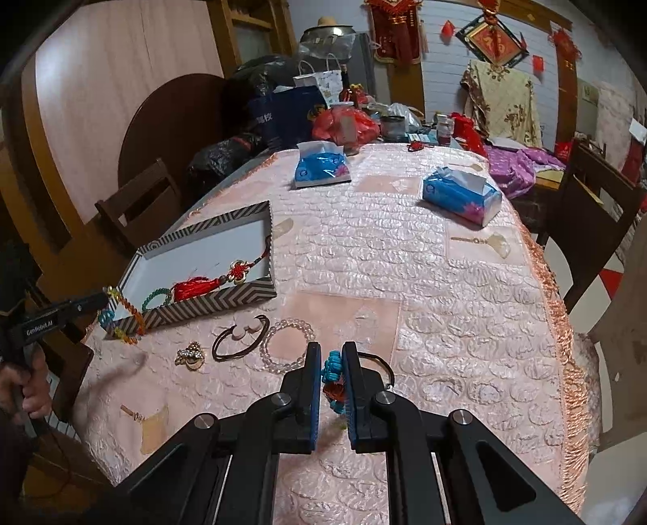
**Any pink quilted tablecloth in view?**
Yep.

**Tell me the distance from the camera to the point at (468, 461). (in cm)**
4.6 cm from the camera.

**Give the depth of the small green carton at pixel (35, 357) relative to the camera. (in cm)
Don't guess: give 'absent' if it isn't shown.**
absent

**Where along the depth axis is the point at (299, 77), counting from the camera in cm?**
Close to 81.2 cm.

